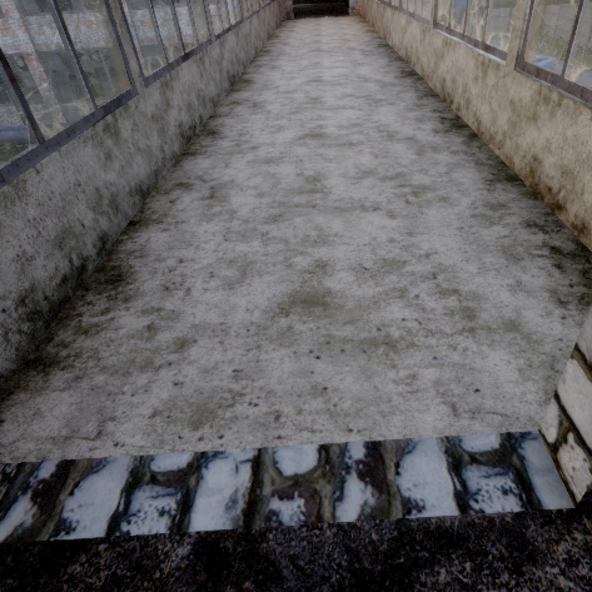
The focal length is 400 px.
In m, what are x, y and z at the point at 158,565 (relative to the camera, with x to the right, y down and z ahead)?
(-0.46, 0.91, 1.51)

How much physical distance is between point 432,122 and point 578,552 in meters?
4.67

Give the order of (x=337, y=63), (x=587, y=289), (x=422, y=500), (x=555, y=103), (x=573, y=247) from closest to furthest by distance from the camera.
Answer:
(x=422, y=500) → (x=587, y=289) → (x=573, y=247) → (x=555, y=103) → (x=337, y=63)

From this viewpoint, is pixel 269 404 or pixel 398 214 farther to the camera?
pixel 398 214

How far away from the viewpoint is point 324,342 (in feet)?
7.16

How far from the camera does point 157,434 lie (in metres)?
1.90

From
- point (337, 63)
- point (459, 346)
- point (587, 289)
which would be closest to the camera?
point (459, 346)

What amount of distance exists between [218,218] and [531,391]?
8.47 ft

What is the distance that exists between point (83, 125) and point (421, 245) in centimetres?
252

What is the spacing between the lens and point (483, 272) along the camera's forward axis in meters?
2.46

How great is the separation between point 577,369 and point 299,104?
5.64m

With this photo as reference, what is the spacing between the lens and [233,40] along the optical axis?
7.44m

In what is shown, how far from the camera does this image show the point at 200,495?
5.45 feet

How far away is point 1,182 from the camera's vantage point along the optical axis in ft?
7.25

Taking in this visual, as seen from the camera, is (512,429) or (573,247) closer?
(512,429)

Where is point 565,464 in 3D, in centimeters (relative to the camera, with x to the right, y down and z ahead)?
(100, 63, 145)

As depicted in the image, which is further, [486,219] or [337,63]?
[337,63]

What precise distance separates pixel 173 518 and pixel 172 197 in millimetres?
2862

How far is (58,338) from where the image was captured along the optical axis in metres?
2.47

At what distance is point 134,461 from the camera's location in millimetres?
1809

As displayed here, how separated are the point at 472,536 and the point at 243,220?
8.52 feet

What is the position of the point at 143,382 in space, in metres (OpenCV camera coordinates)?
(-0.75, 0.42, 2.14)

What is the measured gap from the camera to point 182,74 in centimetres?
477
